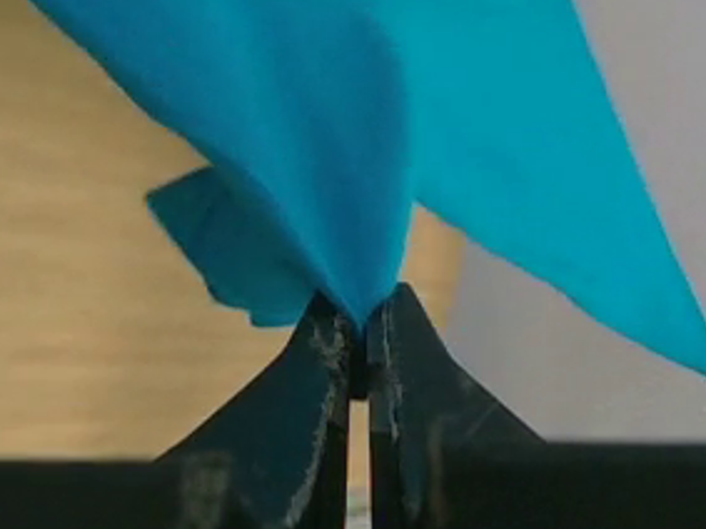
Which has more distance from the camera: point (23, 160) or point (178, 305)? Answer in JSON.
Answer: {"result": "point (178, 305)"}
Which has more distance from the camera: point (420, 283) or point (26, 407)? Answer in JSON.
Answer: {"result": "point (420, 283)"}
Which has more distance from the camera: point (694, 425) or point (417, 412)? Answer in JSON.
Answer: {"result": "point (694, 425)"}
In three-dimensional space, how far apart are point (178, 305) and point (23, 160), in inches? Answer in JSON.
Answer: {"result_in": 6.0}
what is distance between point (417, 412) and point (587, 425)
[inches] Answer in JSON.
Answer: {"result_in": 33.6}
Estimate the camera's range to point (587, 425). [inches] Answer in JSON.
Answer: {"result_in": 35.8}
